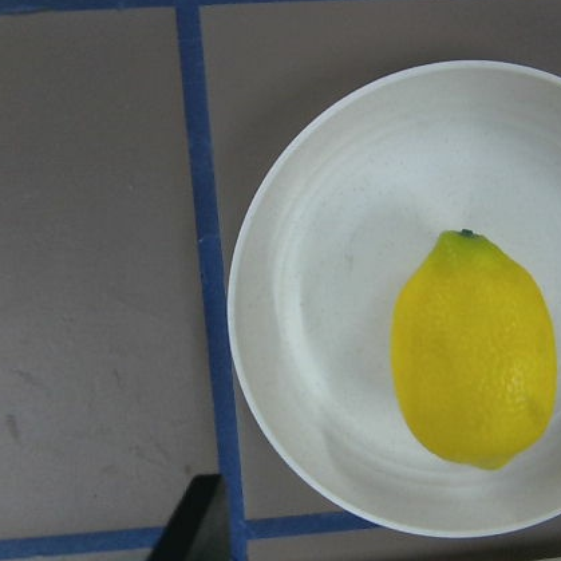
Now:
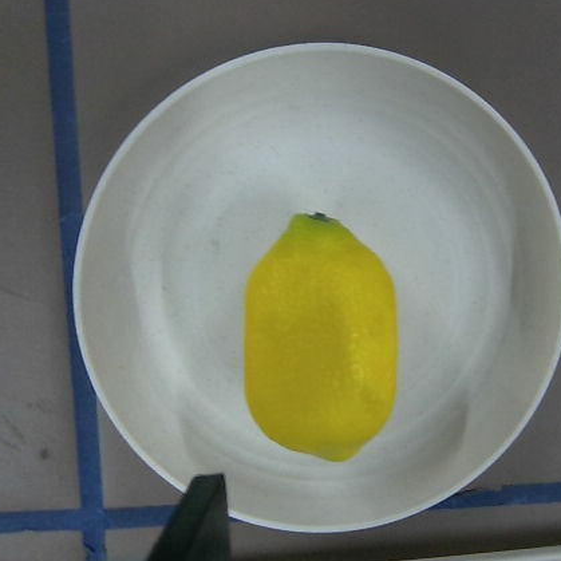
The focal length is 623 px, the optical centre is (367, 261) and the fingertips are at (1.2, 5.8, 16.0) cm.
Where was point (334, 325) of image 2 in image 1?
[503, 343]
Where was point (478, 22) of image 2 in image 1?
out of view
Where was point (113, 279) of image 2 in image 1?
[258, 297]
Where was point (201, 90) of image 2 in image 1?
[344, 111]
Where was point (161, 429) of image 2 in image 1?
[306, 441]
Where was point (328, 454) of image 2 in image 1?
[486, 463]
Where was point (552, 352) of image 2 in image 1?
out of view
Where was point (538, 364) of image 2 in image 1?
out of view
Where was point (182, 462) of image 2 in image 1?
[329, 473]
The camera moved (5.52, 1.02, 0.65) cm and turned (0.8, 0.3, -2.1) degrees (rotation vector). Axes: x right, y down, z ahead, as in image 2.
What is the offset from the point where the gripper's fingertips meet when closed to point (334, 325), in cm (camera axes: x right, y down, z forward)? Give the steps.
Match in image 1: (503, 343)
Lens distortion: small
Corrected for the turn = (503, 343) rotated by (-0.8, -0.3, 2.1) degrees = (497, 357)
Shift in x = 497 - 334 = 163 px
Pixels from centre = 497 - 367 = 130 px
Depth = (focal length × move right - pixels from centre × move ahead) / shift = (623 × 5.52 - 130 × 0.65) / 163 = (3438.96 - 84.5) / 163 = 3354.46 / 163 = 20.6 cm
Right of the camera = (x - centre x) × depth / focal length = (334 - 367) × 20.6 / 623 = -1.1 cm
Down from the camera = (y - centre y) × depth / focal length = (325 - 261) × 20.6 / 623 = 2.1 cm
From the fingertips = (right, down, depth) - fingertips = (-1.1, 2.1, 20.6) - (1.2, 5.8, 16.0) = (-2.3, -3.7, 4.6) cm
Is that point where the fingertips would close? no
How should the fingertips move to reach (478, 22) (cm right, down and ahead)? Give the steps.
Match in image 1: out of view, so can't triangulate
Depth ≈ 26.7 cm
Right of the camera = (x - centre x) × depth / focal length = (478 - 367) × 26.7 / 623 = 4.8 cm
Down from the camera = (y - centre y) × depth / focal length = (22 - 261) × 26.7 / 623 = -10.2 cm
From the fingertips = (right, down, depth) - fingertips = (4.8, -10.2, 26.7) - (1.2, 5.8, 16.0) = (3.6, -16.0, 10.7) cm
Is that point where the fingertips would close? no
